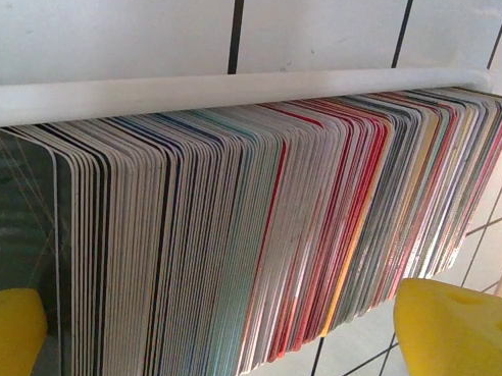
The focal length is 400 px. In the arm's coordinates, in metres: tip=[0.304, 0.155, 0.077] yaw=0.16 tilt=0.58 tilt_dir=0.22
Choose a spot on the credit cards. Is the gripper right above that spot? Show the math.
Credit cards: pixel (266, 231)
Going straight down, the gripper lands at: (194, 281)
Offset right in the picture ≈ 0.022 m
Offset up in the picture ≈ 0.007 m
Picture right, in the arm's axes = (cos(yaw), sin(yaw)) = (cos(0.16), sin(0.16)) = (0.987, 0.159)
Picture up, in the arm's axes = (-sin(yaw), cos(yaw)) = (-0.159, 0.987)
Move = offset right * picture right + offset up * picture up = 0.022 * (0.987, 0.159) + 0.007 * (-0.159, 0.987) = (0.021, 0.010) m
New position = tip + move = (0.304, 0.155) + (0.021, 0.010) = (0.325, 0.165) m
Distance to move = sqrt(0.021^2 + 0.010^2) = 0.023 m
Lined up (within 0.02 m)? 0.023 >= 0.02, so no
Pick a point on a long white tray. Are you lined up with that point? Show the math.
Long white tray: pixel (185, 95)
Going straight down, the gripper lands at: (194, 281)
Offset right in the picture ≈ 0.008 m, ignoring height (the point only appears left of the landing spot because of the viewpoint)
Offset up in the picture ≈ 0.043 m
Picture right, in the arm's axes = (cos(yaw), sin(yaw)) = (cos(0.16), sin(0.16)) = (0.987, 0.159)
Picture up, in the arm's axes = (-sin(yaw), cos(yaw)) = (-0.159, 0.987)
Move = offset right * picture right + offset up * picture up = 0.008 * (0.987, 0.159) + 0.043 * (-0.159, 0.987) = (0.001, 0.044) m
New position = tip + move = (0.304, 0.155) + (0.001, 0.044) = (0.305, 0.199) m
Distance to move = sqrt(0.001^2 + 0.044^2) = 0.044 m
Lined up (within 0.02 m)? 0.044 >= 0.02, so no
